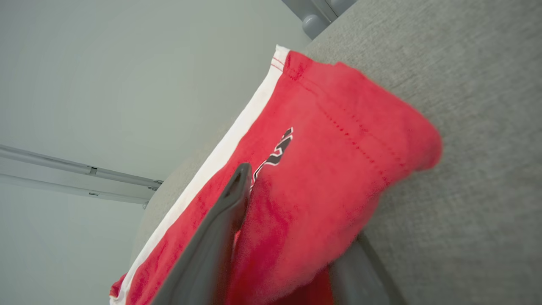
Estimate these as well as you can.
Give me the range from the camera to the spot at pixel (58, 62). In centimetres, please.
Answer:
roughly 46.6 cm
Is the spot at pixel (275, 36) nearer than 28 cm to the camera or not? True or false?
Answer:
false
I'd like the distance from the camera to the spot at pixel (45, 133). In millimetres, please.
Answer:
roughly 685 mm
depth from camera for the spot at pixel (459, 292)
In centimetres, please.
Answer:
roughly 6.3 cm
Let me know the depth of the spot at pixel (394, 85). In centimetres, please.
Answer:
roughly 10.4 cm
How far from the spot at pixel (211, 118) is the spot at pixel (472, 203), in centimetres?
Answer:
roughly 67.7 cm
